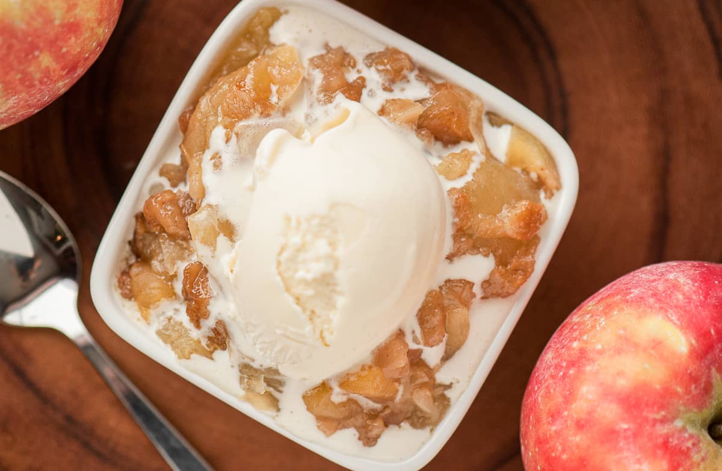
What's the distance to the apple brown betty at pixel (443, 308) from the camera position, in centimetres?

26.3

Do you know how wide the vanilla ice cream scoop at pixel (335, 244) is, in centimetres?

6.0

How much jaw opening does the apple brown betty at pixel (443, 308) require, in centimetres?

9.2

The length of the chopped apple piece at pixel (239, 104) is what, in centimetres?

3.7

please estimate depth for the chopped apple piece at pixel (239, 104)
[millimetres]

258

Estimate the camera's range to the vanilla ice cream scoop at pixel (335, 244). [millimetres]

239

